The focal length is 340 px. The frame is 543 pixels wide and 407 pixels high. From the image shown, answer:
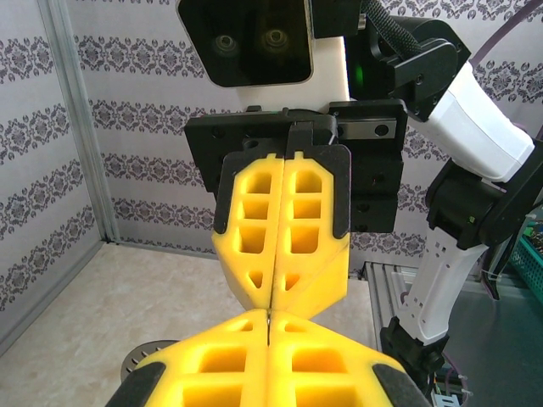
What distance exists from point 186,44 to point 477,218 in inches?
24.25

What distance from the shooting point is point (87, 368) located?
604 mm

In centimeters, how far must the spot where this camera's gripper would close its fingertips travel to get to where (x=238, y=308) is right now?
67.6

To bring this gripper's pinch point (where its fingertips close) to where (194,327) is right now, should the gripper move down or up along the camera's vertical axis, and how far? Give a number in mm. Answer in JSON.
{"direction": "down", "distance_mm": 219}

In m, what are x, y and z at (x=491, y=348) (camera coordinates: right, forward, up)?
(0.458, 0.669, -0.290)

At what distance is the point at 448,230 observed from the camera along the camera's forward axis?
0.422 meters

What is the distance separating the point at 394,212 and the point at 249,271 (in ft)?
0.304

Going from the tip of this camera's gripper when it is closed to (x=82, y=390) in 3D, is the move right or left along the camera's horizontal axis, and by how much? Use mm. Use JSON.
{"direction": "left", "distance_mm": 318}

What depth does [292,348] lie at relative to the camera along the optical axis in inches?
2.81

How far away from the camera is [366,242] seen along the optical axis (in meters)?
0.858

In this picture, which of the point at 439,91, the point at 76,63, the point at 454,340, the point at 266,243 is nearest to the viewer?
the point at 266,243

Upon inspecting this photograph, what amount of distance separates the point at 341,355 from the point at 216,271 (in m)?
0.792

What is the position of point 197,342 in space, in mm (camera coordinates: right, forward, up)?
(-15, 73, -30)

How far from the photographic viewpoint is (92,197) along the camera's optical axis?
0.897 metres

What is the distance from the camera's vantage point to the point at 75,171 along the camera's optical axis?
82.6cm

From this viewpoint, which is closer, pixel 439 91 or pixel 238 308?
pixel 439 91

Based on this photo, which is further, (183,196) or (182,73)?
(183,196)

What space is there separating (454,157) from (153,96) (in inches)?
25.21

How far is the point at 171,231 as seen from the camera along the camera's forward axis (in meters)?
0.949

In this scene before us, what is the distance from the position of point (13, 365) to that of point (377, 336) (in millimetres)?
700

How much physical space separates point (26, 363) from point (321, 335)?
74.6 cm

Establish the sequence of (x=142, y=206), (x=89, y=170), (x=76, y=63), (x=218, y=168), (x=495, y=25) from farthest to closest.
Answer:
(x=142, y=206)
(x=89, y=170)
(x=76, y=63)
(x=495, y=25)
(x=218, y=168)

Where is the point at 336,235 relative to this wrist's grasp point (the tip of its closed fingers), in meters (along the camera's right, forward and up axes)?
(0.023, 0.021, 0.024)

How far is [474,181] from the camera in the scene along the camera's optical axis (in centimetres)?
37.8

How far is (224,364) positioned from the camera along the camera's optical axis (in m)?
0.074

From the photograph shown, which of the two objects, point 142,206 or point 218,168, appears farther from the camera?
point 142,206

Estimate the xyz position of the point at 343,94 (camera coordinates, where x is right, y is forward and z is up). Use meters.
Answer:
(0.036, 0.155, 0.052)
